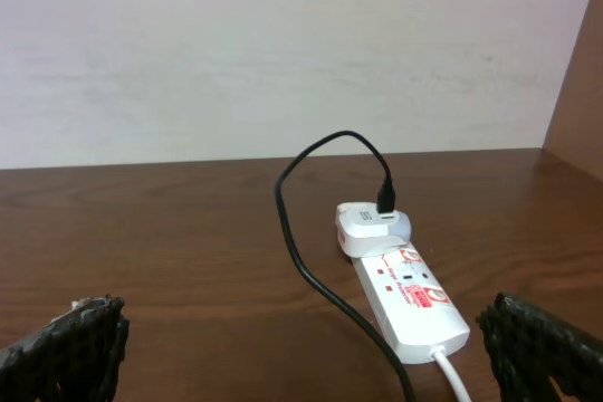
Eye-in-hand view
**Advance the TCP 40 centimeters along its approach direction: would it remain short of the white adapter near [365, 228]? Return JSON.**
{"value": false}

**How far does the TCP still need to travel forward to reach the level of the socket near [408, 293]? Use centimeters. Round it. Return JSON.**
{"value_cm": 17}

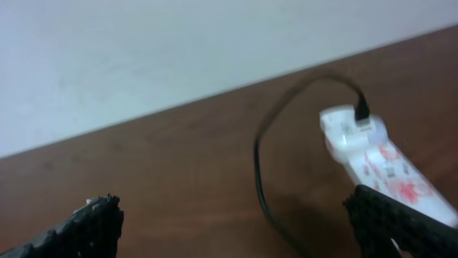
**Advance the TCP 23 centimeters along its approach direction: would it remain short of the socket near [378, 164]? Return JSON.**
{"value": false}

